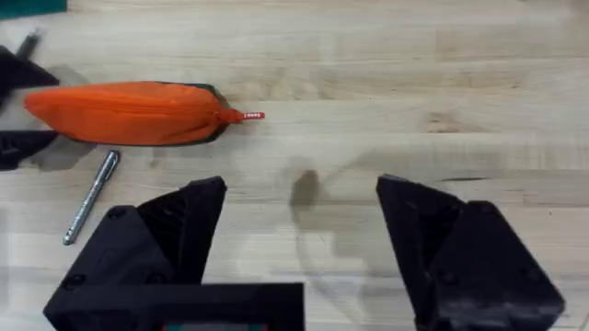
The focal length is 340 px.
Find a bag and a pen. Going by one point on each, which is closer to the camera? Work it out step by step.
Bag: at (129, 112), depth ≈ 36.9 cm
Pen: at (90, 197), depth ≈ 45.6 cm
Depths: 36.9 < 45.6
Closer to the camera: bag
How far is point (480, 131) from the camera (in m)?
0.412
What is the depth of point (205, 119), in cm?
39.8
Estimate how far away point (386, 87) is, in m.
0.429
